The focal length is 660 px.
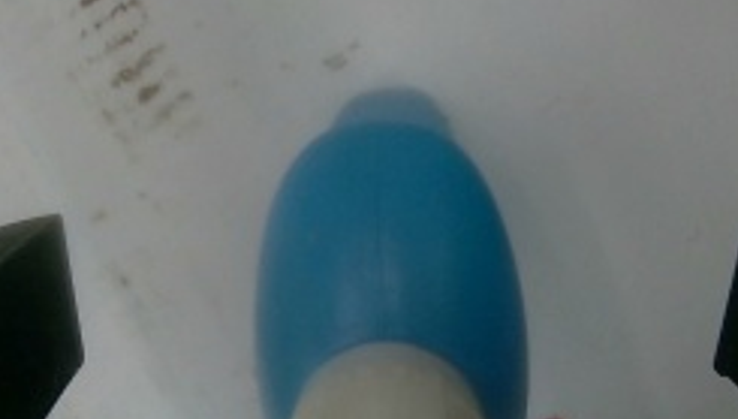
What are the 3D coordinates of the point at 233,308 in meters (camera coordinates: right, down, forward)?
(-0.062, 0.045, 0.293)

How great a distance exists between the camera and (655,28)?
0.260m

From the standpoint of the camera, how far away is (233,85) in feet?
0.889

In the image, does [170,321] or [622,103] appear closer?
[622,103]

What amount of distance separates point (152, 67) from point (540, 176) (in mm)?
168

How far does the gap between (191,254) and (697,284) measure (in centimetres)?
21.8

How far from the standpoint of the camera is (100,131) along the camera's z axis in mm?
277

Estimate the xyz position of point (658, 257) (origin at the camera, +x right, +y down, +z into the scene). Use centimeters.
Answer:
(12.1, 2.0, 28.0)

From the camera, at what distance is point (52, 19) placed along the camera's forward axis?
0.878 ft

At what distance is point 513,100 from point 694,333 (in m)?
0.128

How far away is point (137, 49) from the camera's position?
0.883 feet

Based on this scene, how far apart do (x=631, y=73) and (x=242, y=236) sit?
0.173 m

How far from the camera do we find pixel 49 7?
26.6 cm

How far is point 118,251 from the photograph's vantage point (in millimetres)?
289

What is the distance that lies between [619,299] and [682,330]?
31 millimetres

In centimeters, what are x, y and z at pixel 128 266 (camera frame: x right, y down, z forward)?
(-11.0, 2.6, 29.1)

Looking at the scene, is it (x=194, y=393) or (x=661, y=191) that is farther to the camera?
(x=194, y=393)

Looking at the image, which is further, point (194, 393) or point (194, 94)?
point (194, 393)

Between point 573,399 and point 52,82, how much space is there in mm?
267

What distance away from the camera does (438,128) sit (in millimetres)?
271

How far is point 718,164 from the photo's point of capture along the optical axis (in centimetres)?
27.1
